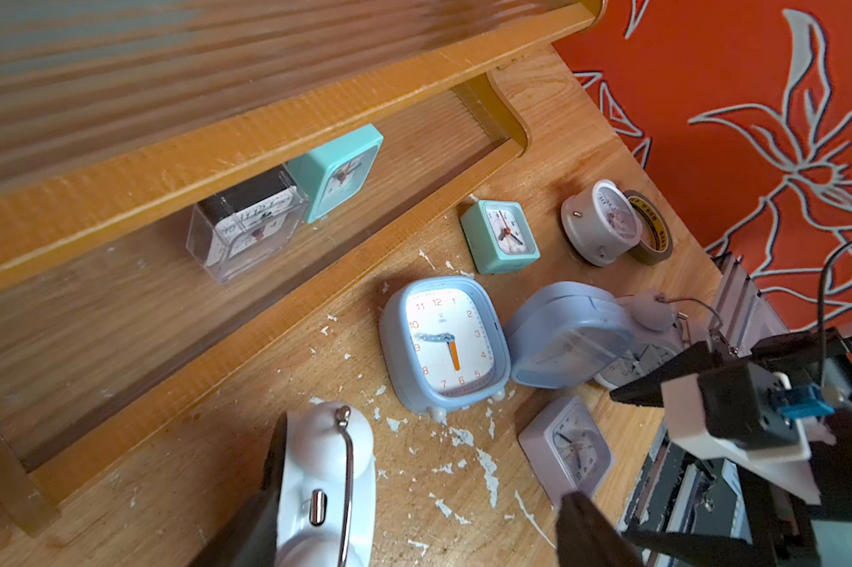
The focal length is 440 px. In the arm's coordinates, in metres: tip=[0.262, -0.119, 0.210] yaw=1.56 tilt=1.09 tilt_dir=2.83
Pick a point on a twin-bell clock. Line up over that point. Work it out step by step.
Twin-bell clock: pixel (327, 521)
Spot straight below the gripper: (238, 532)
Gap right in the picture ≈ 0.020 m
Gap up in the picture ≈ 0.002 m
Picture right, in the arm's axes = (cos(yaw), sin(yaw)) = (cos(1.56), sin(1.56)) = (0.011, 1.000)
Picture up, in the arm's axes = (-sin(yaw), cos(yaw)) = (-1.000, 0.011)
Move = gap right × picture right + gap up × picture up = 0.020 × (0.011, 1.000) + 0.002 × (-1.000, 0.011) = (-0.002, 0.020) m
Target = tip + move = (0.262, -0.119) + (-0.002, 0.020) = (0.260, -0.099) m
Distance to move = √((-0.002)² + 0.020²) = 0.02010 m
Already lined up (within 0.02 m)? 0.02010 ≥ 0.02, so no
